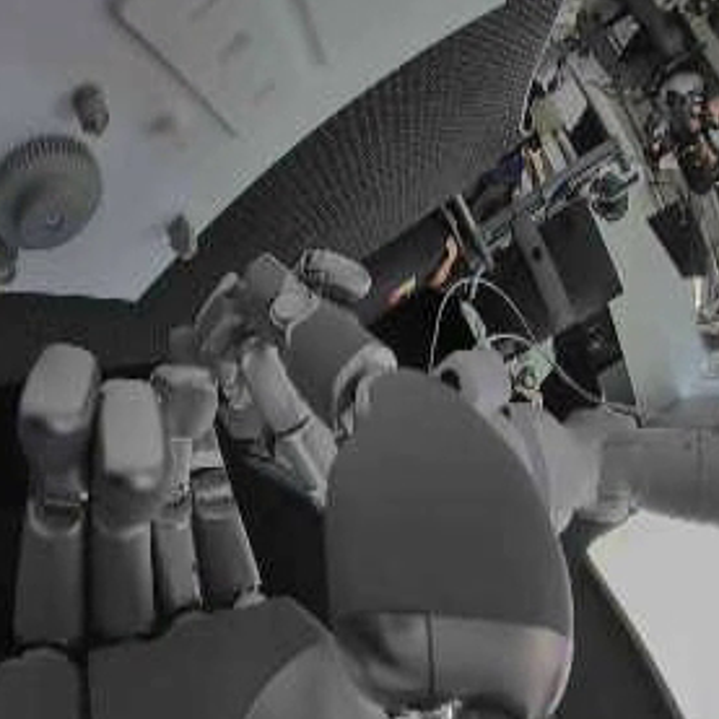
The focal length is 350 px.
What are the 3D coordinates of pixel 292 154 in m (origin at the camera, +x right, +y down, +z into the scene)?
(-0.049, -0.136, 0.267)

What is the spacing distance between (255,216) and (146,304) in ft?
0.444

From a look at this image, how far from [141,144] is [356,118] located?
18.2 centimetres

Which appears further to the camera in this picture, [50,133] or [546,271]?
[546,271]

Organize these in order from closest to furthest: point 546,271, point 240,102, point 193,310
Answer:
point 240,102
point 193,310
point 546,271

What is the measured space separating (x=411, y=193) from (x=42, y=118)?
48.0 cm

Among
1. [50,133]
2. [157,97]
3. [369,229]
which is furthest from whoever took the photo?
[369,229]

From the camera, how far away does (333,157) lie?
30.8 cm

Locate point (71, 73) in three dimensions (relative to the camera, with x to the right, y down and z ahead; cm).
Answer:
(-10.9, -10.1, 9.3)

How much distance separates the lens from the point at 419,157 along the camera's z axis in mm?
413

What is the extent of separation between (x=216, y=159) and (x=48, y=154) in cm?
11.7

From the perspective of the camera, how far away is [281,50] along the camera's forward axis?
161 mm

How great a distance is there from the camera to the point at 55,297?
19.5 centimetres

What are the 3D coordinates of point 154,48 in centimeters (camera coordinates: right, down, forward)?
(-7.8, -11.0, 11.0)

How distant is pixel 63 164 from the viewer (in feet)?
0.366

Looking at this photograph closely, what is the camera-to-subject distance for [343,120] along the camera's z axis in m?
0.268

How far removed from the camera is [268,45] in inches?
5.98

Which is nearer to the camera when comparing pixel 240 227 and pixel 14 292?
pixel 14 292

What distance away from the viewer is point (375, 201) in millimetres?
460

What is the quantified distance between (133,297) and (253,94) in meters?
0.195

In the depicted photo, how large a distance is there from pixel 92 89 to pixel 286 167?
0.183m

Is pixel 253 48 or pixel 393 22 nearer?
pixel 253 48

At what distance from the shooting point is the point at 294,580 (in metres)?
1.157
